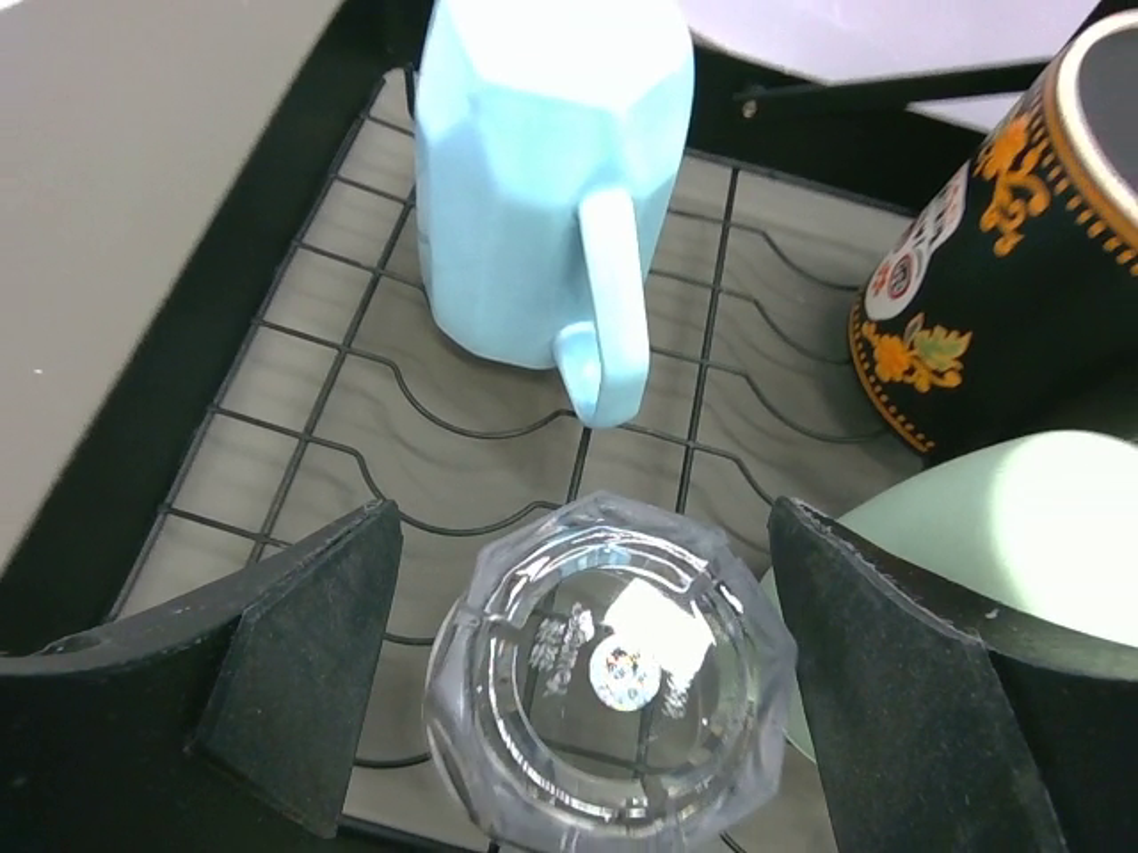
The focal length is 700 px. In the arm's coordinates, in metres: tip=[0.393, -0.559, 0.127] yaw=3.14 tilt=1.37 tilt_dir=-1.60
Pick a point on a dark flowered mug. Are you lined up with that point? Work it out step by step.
Dark flowered mug: pixel (998, 311)
Spot straight below the gripper: (582, 516)
Error right in the picture ≈ 0.120 m
Error up in the picture ≈ 0.069 m
Picture right, in the arm's axes = (cos(yaw), sin(yaw)) = (cos(3.14), sin(3.14)) = (-1.000, 0.002)
Picture up, in the arm's axes = (-sin(yaw), cos(yaw)) = (-0.002, -1.000)
Move = error right * picture right + error up * picture up = 0.120 * (-1.000, 0.002) + 0.069 * (-0.002, -1.000) = (-0.120, -0.069) m
Goal = tip + move = (0.393, -0.559) + (-0.120, -0.069) = (0.273, -0.628) m
Distance to move = sqrt((-0.120)^2 + (-0.069)^2) = 0.138 m
Lined up (within 0.02 m)? 0.138 >= 0.02, so no
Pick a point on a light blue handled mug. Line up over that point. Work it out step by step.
Light blue handled mug: pixel (552, 102)
Spot straight below the gripper: (582, 516)
Error right in the picture ≈ -0.012 m
Error up in the picture ≈ 0.087 m
Picture right, in the arm's axes = (cos(yaw), sin(yaw)) = (cos(3.14), sin(3.14)) = (-1.000, 0.002)
Picture up, in the arm's axes = (-sin(yaw), cos(yaw)) = (-0.002, -1.000)
Move = error right * picture right + error up * picture up = -0.012 * (-1.000, 0.002) + 0.087 * (-0.002, -1.000) = (0.012, -0.087) m
Goal = tip + move = (0.393, -0.559) + (0.012, -0.087) = (0.405, -0.646) m
Distance to move = sqrt(0.012^2 + (-0.087)^2) = 0.088 m
Lined up before the move (within 0.02 m)? 0.088 >= 0.02, so no
